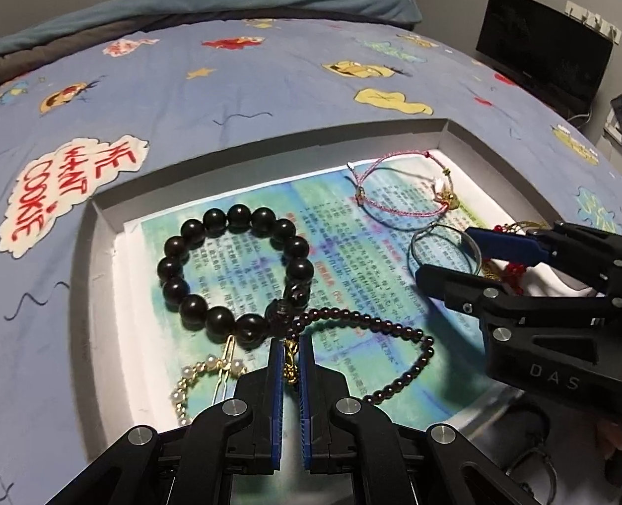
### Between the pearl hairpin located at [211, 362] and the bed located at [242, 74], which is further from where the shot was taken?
The more distant is the bed.

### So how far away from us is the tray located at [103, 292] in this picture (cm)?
The depth is 13.6 centimeters.

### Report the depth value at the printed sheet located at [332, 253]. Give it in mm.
That's 175 millimeters.

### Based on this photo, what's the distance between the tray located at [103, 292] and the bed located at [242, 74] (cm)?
Around 35.2 centimeters.

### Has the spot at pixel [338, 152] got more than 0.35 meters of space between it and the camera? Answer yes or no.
no

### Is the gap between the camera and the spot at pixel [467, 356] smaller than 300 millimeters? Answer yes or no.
yes

